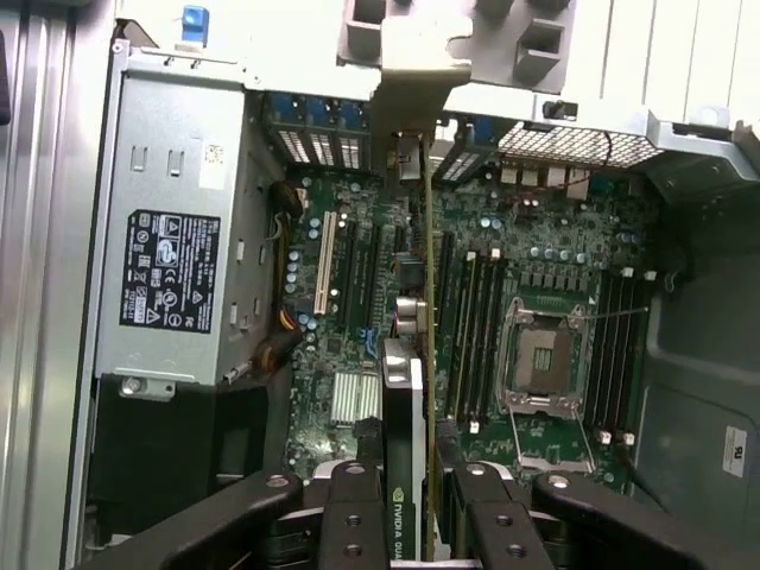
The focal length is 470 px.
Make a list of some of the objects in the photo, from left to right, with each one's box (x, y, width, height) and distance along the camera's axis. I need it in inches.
- blue plastic clip: [182, 5, 28, 43], 10.1 in
- green motherboard: [284, 166, 375, 326], 16.1 in
- silver heatsink: [330, 373, 49, 53], 15.9 in
- black ram slot: [338, 221, 21, 107], 15.7 in
- black ram slot: [362, 224, 20, 104], 15.8 in
- blue plastic clip: [365, 329, 13, 31], 15.8 in
- black ram slot: [393, 226, 14, 27], 15.9 in
- black ram slot: [435, 232, 20, 95], 15.9 in
- black ram slot: [446, 252, 31, 170], 15.8 in
- black ram slot: [456, 256, 28, 167], 16.0 in
- black ram slot: [462, 259, 33, 163], 15.9 in
- black ram slot: [470, 261, 35, 165], 16.1 in
- cpu socket: [498, 297, 91, 122], 16.2 in
- black ram slot: [584, 273, 28, 155], 16.2 in
- black ram slot: [597, 277, 25, 152], 16.1 in
- black ram slot: [604, 278, 31, 153], 16.2 in
- black ram slot: [615, 280, 38, 151], 16.2 in

